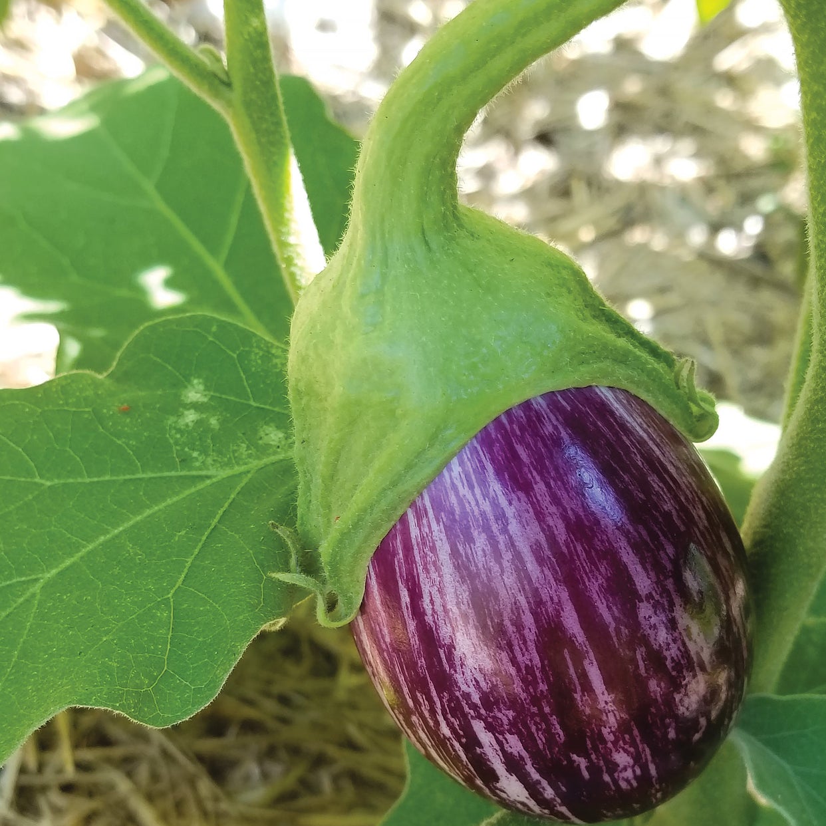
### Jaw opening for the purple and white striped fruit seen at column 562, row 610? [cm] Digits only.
7.2

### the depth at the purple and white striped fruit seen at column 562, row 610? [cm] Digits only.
29.6

